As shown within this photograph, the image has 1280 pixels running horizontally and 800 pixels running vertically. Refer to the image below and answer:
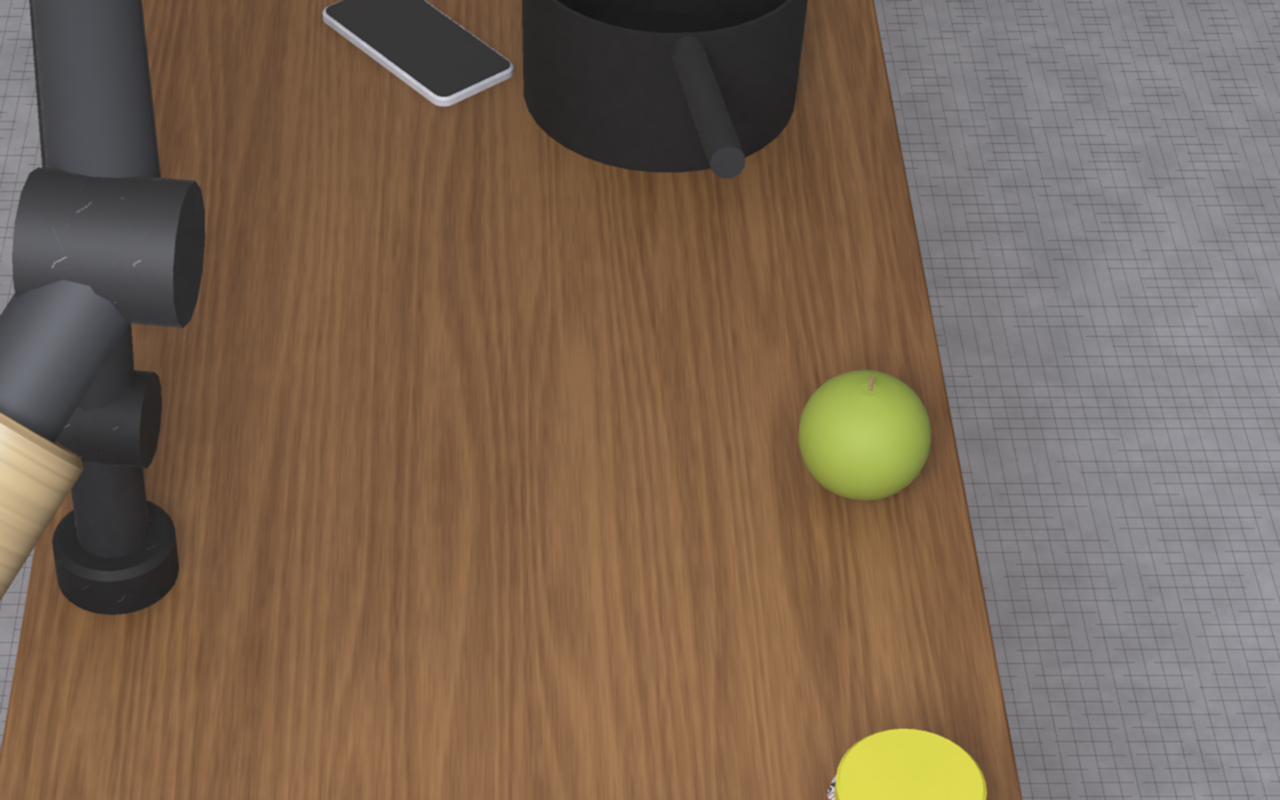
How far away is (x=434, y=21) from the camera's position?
202.9cm

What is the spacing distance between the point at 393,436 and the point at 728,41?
363mm

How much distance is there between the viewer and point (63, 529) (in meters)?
1.591

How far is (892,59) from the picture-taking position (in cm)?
320.2

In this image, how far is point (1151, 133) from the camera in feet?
10.219

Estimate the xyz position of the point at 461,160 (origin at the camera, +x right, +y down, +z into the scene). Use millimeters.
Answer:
(-122, -164, 1920)

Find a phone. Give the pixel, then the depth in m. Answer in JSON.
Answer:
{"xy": [420, 47], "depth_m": 2.004}

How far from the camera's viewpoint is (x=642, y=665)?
157.7cm

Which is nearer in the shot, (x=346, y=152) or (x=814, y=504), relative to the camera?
(x=814, y=504)

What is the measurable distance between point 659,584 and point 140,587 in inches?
11.68

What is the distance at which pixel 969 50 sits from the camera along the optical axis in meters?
3.222

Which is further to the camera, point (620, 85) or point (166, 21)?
point (166, 21)

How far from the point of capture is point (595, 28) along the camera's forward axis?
185.1cm

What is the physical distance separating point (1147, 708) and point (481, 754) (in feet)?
3.583

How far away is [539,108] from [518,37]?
0.111 m

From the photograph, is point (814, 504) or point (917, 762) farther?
point (814, 504)

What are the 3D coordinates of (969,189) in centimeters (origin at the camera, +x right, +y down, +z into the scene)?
(35.6, -22.7, 302.5)

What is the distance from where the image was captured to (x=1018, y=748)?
2432 mm
